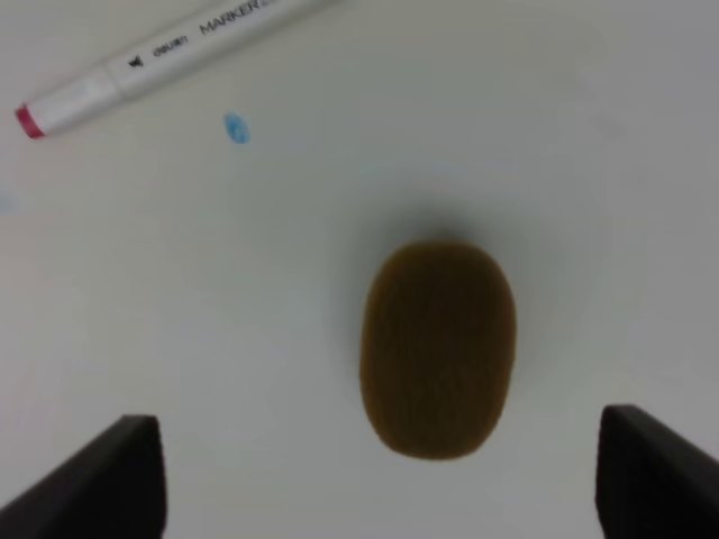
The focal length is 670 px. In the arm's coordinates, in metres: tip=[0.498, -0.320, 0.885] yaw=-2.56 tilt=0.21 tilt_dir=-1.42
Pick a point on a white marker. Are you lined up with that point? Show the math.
White marker: at (228, 25)
Spot straight below the gripper: (336, 275)
Error right in the image ~ -0.036 m
Error up in the image ~ 0.092 m
Image right, in the arm's axes = (cos(yaw), sin(yaw)) = (cos(-2.56), sin(-2.56)) = (-0.836, -0.549)
Image up, in the arm's axes = (-sin(yaw), cos(yaw)) = (0.549, -0.836)
Move = error right * image right + error up * image up = -0.036 * (-0.836, -0.549) + 0.092 * (0.549, -0.836) = (0.081, -0.057) m
Goal = tip + move = (0.498, -0.320) + (0.081, -0.057) = (0.579, -0.377) m
Length of the move = sqrt(0.081**2 + (-0.057)**2) = 0.099 m
Lined up (within 0.02 m)? 0.099 >= 0.02, so no
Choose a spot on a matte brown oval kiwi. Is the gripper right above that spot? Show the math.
Matte brown oval kiwi: at (440, 325)
Spot straight below the gripper: (336, 275)
Error right in the image ~ 0.034 m
Error up in the image ~ -0.010 m
Image right, in the arm's axes = (cos(yaw), sin(yaw)) = (cos(-2.56), sin(-2.56)) = (-0.836, -0.549)
Image up, in the arm's axes = (-sin(yaw), cos(yaw)) = (0.549, -0.836)
Move = error right * image right + error up * image up = 0.034 * (-0.836, -0.549) + (-0.010) * (0.549, -0.836) = (-0.034, -0.010) m
Goal = tip + move = (0.498, -0.320) + (-0.034, -0.010) = (0.464, -0.330) m
Length of the move = sqrt((-0.034)**2 + (-0.010)**2) = 0.035 m
Lined up (within 0.02 m)? 0.035 >= 0.02, so no
